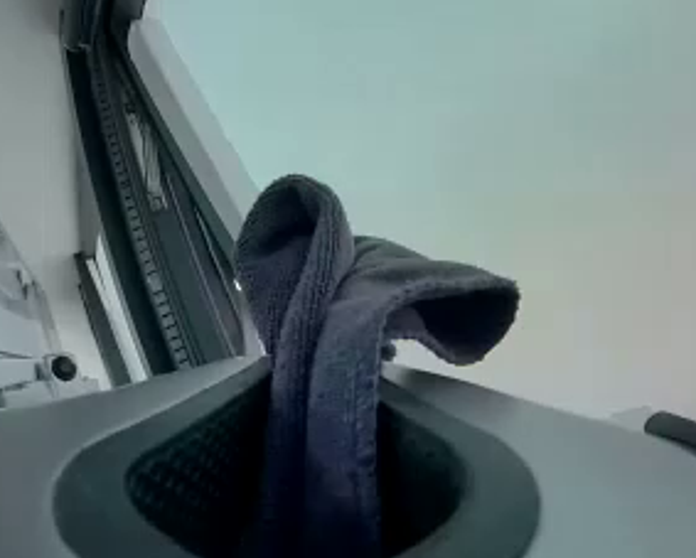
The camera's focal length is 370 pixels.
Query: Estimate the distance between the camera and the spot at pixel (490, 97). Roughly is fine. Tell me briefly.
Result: About 223 millimetres from the camera.
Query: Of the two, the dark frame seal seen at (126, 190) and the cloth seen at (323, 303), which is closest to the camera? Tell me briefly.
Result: That's the cloth.
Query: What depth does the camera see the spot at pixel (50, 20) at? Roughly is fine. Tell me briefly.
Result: I'd say 411 millimetres.
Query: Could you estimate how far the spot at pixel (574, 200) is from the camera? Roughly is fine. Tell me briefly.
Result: That's 226 millimetres.
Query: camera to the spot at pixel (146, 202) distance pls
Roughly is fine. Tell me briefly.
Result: 435 millimetres or so.
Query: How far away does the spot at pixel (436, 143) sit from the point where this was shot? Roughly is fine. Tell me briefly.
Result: Approximately 268 millimetres.
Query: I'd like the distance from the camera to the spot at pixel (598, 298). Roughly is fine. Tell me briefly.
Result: Approximately 250 millimetres.
